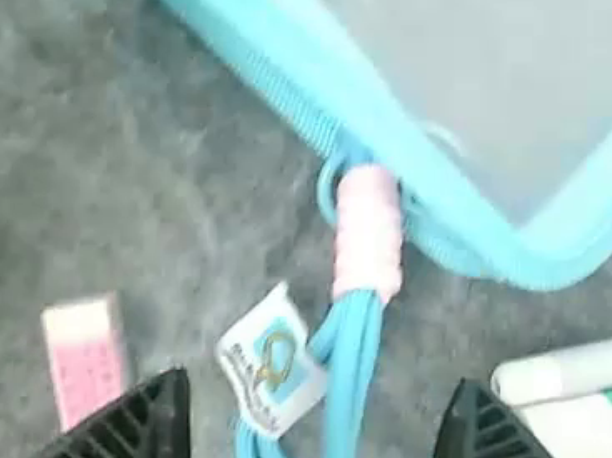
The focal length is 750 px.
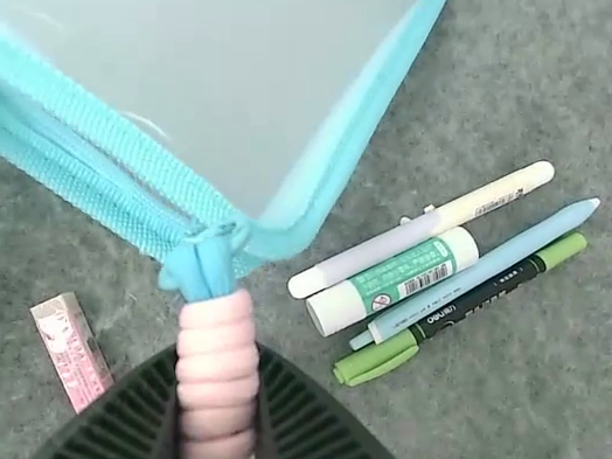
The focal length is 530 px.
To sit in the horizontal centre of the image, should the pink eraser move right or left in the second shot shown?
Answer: right
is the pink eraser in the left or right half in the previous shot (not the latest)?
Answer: left
